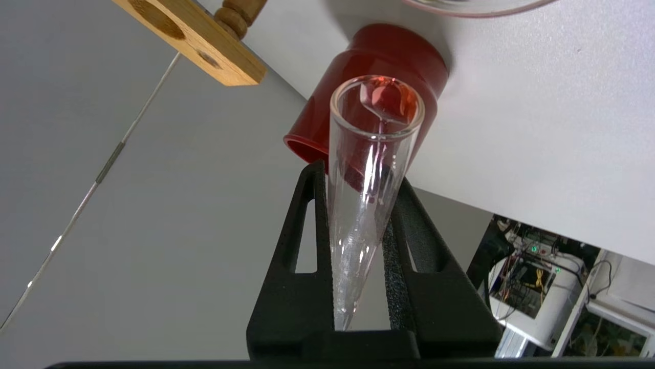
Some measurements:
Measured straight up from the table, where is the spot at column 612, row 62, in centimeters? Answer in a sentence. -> Measured up from the table, the spot at column 612, row 62 is at 0.0 centimetres.
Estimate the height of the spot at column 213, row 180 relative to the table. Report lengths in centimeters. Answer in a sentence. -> The spot at column 213, row 180 is 14.5 centimetres above the table.
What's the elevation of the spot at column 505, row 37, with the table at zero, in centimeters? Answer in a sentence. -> Relative to the table, the height of the spot at column 505, row 37 is 0.0 centimetres.
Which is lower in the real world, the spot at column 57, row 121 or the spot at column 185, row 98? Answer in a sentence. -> The one that's lower is the spot at column 185, row 98.
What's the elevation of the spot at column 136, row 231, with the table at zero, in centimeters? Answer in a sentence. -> Relative to the table, the height of the spot at column 136, row 231 is 22.9 centimetres.
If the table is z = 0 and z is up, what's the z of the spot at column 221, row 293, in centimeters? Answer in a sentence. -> The spot at column 221, row 293 is 26.9 centimetres above the table.
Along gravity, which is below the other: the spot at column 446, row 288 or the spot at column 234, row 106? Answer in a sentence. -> Of the spot at column 446, row 288 and the spot at column 234, row 106, the spot at column 234, row 106 is lower.
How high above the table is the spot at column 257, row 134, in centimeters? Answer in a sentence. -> The spot at column 257, row 134 is 7.2 centimetres above the table.
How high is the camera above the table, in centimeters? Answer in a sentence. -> The lens's height over the table is 12.5 centimetres.
